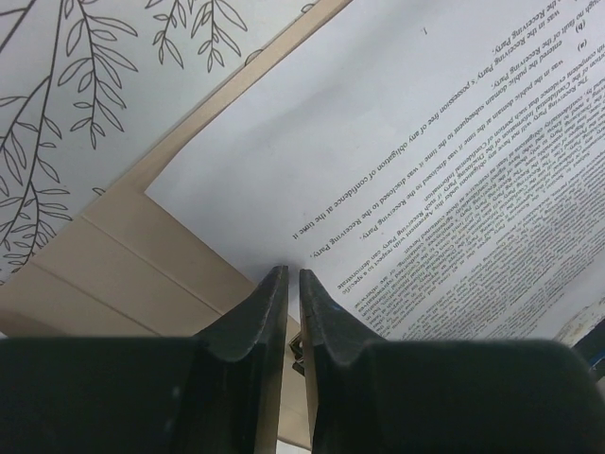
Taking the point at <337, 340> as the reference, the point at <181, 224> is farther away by 0.047 metres.
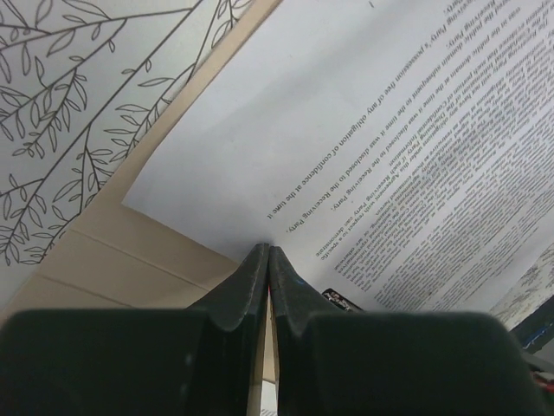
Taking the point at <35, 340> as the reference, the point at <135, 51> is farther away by 0.064 metres.
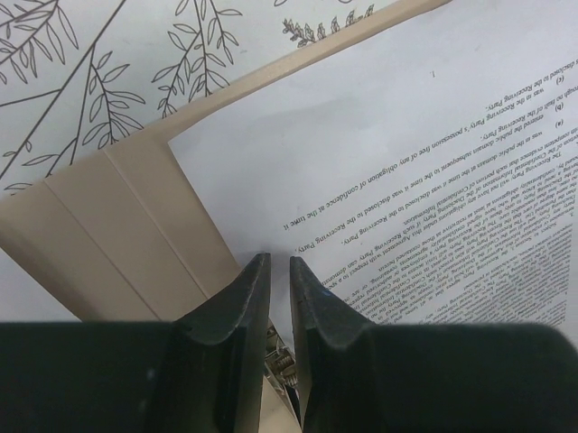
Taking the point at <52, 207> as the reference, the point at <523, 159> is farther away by 0.055 metres.
